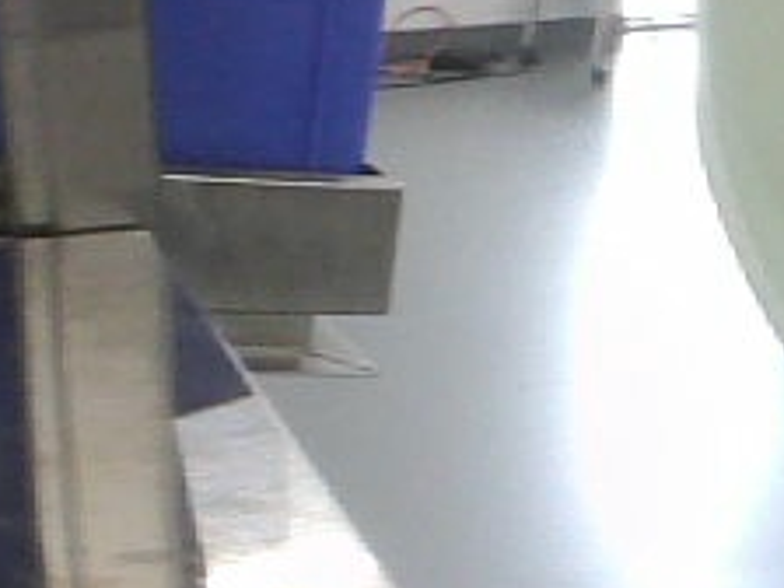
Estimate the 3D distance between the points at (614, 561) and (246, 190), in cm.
145.0
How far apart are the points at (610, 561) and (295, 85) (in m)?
1.441
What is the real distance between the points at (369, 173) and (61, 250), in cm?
17.9
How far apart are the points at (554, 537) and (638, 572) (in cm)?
19.1
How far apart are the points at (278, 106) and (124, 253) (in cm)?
14.3
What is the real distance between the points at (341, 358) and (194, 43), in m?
0.181
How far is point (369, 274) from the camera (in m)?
0.873
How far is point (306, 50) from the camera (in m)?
0.856
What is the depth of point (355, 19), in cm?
86.3
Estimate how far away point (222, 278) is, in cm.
84.9
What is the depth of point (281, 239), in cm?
85.2
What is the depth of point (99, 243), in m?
0.766
